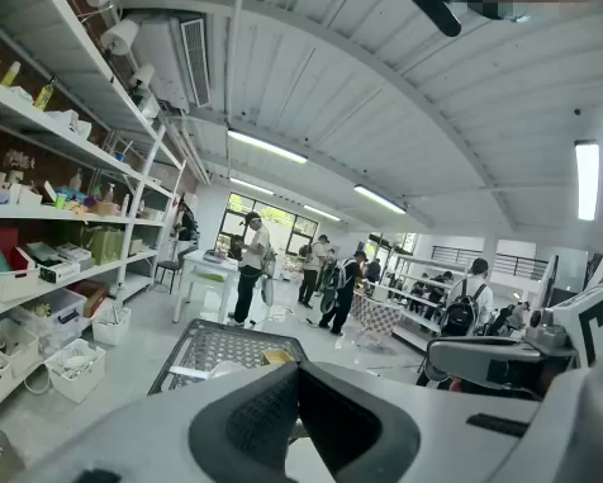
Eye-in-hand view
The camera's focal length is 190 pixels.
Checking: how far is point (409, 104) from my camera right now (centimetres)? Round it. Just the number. 162
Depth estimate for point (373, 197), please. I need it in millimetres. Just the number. 3346
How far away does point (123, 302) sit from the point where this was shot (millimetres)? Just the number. 1687
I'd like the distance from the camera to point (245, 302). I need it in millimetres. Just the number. 2276
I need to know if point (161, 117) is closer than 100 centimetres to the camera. no
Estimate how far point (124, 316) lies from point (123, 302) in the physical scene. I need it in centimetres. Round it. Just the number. 67
